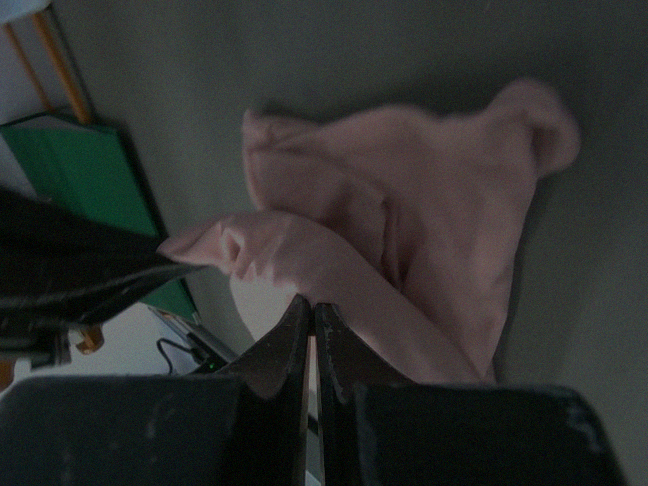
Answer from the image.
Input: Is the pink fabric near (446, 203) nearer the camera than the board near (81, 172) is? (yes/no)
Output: Yes.
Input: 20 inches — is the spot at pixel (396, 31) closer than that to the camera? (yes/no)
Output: Yes.
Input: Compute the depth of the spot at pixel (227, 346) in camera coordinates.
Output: Approximately 23.5 inches.
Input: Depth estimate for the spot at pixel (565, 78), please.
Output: Approximately 5.6 inches.
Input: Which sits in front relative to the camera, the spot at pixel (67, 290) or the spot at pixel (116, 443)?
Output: The spot at pixel (116, 443).
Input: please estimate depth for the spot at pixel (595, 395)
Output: Approximately 7.6 inches.
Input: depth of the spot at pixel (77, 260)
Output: Approximately 7.1 inches.
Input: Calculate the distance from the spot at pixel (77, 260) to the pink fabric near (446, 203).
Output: Approximately 6.8 inches.
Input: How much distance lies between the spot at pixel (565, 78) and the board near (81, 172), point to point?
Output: Approximately 22.9 inches.
